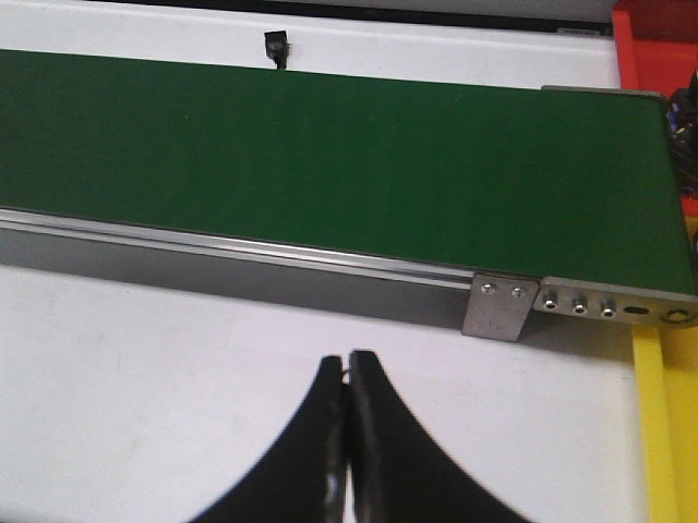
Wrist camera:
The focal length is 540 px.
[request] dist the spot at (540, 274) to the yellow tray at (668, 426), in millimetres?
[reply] Estimated: 97 millimetres.
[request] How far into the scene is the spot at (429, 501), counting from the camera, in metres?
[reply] 0.064 metres, roughly.
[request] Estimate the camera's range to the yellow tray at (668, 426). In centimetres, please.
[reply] 27.0 centimetres or so.
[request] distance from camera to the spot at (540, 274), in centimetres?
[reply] Somewhere near 27.9 centimetres.
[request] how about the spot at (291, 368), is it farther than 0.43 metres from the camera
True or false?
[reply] false
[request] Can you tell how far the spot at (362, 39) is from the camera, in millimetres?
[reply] Approximately 521 millimetres.
